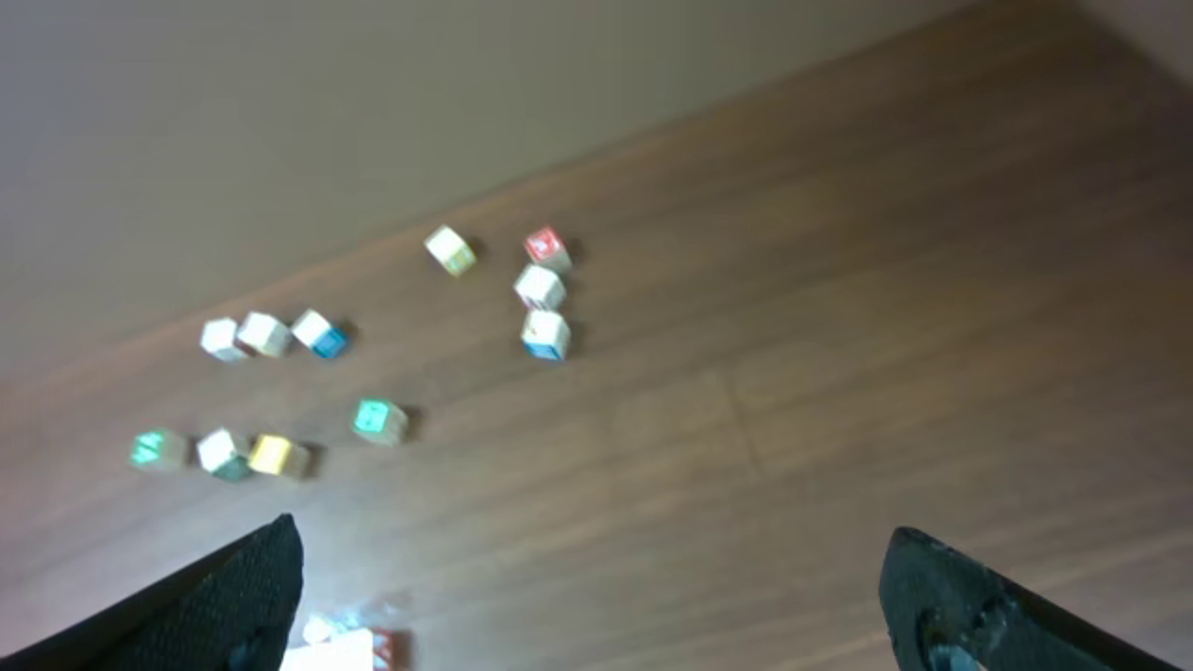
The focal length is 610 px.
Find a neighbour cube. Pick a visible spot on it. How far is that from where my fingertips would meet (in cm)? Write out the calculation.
Where the fingertips would meet: at (588, 556), depth ≈ 9.5 cm
Neighbour cube: at (545, 332), depth ≈ 52.9 cm
Ahead = object depth - fingertip depth = 52.9 - 9.5 = 43.4 cm
Right of the fingertips ≈ -3.9 cm
Down from the fingertips ≈ -3.6 cm
Straight-line distance = √(ahead² + right² + down²) = √(43.4² + (-3.9)² + (-3.6)²) = 43.7 cm
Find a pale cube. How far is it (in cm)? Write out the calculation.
Position in the image: (541, 289)
Opposite edges: (521, 276), (560, 302)
Size in pixels = √((560 - 521)² + (302 - 276)²) = 47 px
Real size ≈ 4.3 cm
Distance from the camera = focal length × real size / size in pixels = 610 × 4.3 / 47 = 55.8 cm
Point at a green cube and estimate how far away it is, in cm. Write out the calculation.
Position in the image: (379, 425)
Opposite edges: (356, 414), (404, 430)
Size in pixels = √((404 - 356)² + (430 - 414)²) = 51 px
Real size ≈ 4.3 cm
Distance from the camera = focal length × real size / size in pixels = 610 × 4.3 / 51 = 51.4 cm
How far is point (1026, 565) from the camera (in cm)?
39.1
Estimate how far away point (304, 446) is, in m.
0.56
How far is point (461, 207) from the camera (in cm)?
66.9
